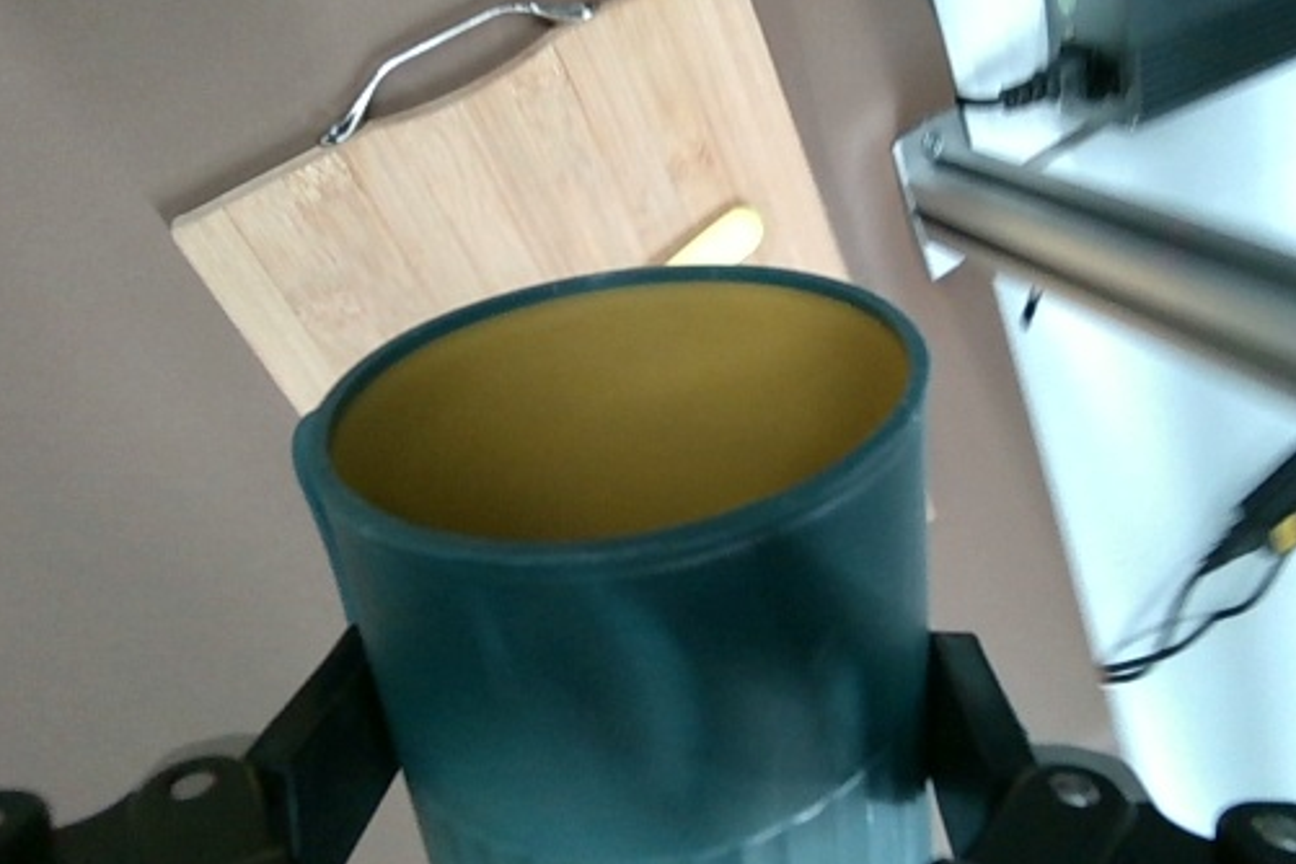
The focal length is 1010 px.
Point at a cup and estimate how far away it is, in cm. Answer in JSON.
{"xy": [619, 503], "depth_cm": 16.6}
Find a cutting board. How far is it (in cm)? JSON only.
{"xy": [642, 125], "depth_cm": 41.1}
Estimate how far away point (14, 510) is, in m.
0.371
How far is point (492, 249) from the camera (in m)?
0.401
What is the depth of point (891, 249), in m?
0.502
